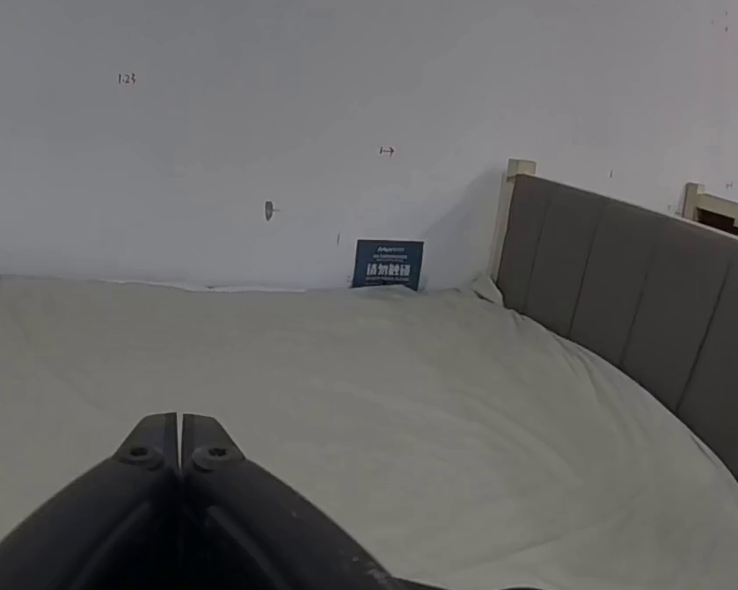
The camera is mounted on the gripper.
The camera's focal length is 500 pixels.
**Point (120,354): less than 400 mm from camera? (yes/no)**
No

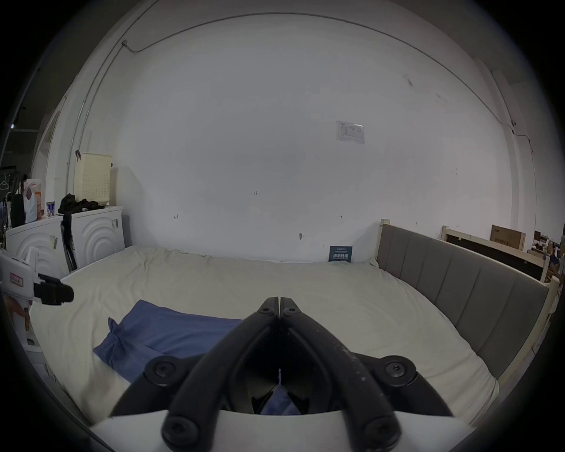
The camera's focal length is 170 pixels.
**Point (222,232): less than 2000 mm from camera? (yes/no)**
Yes

